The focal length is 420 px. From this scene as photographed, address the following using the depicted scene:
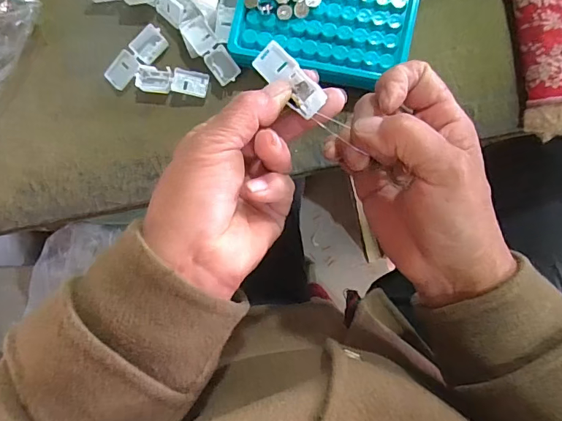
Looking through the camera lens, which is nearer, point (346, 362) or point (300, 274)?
point (346, 362)

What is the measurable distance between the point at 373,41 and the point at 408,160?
13.7 centimetres

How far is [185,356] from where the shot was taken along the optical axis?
0.210 metres

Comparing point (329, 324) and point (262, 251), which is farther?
point (329, 324)

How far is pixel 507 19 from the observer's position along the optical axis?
1.068ft

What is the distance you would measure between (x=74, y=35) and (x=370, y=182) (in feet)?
0.873

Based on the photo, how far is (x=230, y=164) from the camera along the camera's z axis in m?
0.214

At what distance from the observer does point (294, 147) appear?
12.66 inches

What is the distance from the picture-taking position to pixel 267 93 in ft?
0.738

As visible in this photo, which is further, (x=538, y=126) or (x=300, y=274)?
(x=300, y=274)

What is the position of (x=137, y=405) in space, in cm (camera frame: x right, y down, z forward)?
(-7.1, 9.6, 20.5)

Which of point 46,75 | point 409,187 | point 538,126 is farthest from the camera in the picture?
point 46,75

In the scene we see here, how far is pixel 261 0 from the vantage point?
0.310 metres

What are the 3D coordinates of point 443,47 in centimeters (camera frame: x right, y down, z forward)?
(12.5, -12.5, 32.5)

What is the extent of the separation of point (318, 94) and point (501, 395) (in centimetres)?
19.3

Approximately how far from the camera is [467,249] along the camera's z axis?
8.48 inches

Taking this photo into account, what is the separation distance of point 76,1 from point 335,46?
0.214 meters

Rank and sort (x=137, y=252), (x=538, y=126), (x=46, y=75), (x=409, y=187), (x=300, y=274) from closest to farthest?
(x=137, y=252)
(x=409, y=187)
(x=538, y=126)
(x=46, y=75)
(x=300, y=274)

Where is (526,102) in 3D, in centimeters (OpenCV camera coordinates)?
(18.1, -8.0, 31.2)

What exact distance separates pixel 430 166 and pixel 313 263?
0.801 m

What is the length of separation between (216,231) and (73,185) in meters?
0.176

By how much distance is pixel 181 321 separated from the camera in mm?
200

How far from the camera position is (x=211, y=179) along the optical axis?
0.680ft
